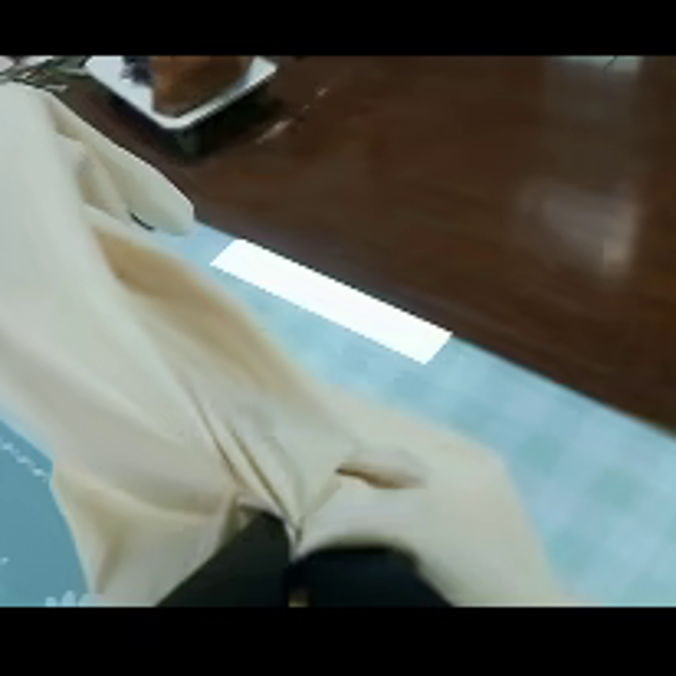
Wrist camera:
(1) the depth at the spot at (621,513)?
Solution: 67.7 cm.
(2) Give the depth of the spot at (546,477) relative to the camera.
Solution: 70.8 cm.
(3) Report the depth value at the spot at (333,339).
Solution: 85.2 cm.
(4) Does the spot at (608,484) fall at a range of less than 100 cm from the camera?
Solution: Yep.
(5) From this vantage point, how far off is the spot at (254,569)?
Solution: 14.3 cm.
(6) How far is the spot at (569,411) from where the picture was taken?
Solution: 74.6 cm.
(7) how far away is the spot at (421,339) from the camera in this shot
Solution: 84.8 cm.
